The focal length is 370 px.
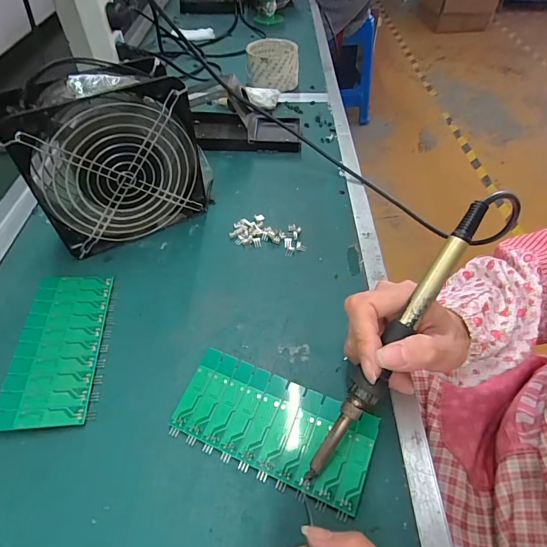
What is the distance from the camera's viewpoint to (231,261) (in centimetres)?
37.7

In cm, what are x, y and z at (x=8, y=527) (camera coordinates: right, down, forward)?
(-16.7, 16.0, 23.4)

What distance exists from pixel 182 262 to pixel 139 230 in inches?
2.32

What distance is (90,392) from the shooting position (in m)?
0.29

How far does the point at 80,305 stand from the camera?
1.095ft

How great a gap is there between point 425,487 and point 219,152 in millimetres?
437

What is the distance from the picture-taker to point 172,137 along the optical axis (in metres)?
0.34

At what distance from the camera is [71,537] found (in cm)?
23.1

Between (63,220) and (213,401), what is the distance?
0.22 m

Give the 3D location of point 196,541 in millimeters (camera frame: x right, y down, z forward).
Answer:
(-48, 165, 229)

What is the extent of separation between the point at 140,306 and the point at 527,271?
0.35 meters

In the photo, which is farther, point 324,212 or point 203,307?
point 324,212

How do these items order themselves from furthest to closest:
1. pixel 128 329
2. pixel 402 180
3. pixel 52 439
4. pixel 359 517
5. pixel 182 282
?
pixel 402 180, pixel 182 282, pixel 128 329, pixel 52 439, pixel 359 517

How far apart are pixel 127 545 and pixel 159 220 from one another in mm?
281

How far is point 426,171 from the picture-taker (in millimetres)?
1860

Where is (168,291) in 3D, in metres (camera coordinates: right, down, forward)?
(-0.100, 0.017, 0.356)

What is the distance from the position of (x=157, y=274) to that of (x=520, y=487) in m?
0.39

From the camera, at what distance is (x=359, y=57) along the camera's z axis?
211.1 cm

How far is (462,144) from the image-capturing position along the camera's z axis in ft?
6.61

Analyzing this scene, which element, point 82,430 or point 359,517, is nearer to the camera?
point 359,517

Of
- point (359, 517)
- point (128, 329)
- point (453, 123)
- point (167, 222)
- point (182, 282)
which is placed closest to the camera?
point (359, 517)

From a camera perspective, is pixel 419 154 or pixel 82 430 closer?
pixel 82 430

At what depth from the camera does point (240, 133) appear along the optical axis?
20.82 inches
